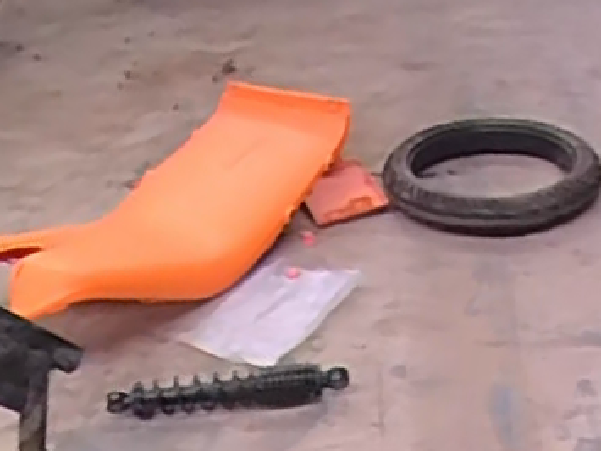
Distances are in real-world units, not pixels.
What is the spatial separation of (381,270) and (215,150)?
0.36 m

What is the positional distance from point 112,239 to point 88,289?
0.316 ft

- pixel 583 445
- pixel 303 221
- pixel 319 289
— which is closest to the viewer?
pixel 583 445

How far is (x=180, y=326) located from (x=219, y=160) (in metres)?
0.35

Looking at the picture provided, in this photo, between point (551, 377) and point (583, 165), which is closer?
point (551, 377)

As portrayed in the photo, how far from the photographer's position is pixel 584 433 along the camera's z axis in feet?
3.67

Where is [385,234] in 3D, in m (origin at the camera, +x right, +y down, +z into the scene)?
(0.138, 0.015, 1.597)

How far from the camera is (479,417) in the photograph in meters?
1.18

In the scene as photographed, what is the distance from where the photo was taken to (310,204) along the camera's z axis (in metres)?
1.61

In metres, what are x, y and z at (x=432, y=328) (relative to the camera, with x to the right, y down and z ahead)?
(0.185, 0.144, 1.378)

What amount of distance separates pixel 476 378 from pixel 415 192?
1.353 feet

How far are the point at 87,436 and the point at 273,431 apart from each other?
0.23 m

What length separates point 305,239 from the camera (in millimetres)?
1573

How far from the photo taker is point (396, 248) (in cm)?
156.3

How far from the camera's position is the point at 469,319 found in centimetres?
138.6

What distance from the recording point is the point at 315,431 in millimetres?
1164

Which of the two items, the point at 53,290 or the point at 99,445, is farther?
the point at 53,290

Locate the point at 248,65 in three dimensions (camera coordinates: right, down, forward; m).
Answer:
(-0.134, -0.409, 2.520)

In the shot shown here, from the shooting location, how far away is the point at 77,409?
124.8cm

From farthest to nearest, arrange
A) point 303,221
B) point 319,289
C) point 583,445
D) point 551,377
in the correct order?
point 303,221 → point 319,289 → point 551,377 → point 583,445

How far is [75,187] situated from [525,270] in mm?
867

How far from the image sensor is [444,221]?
156.8cm

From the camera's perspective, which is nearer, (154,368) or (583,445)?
(583,445)
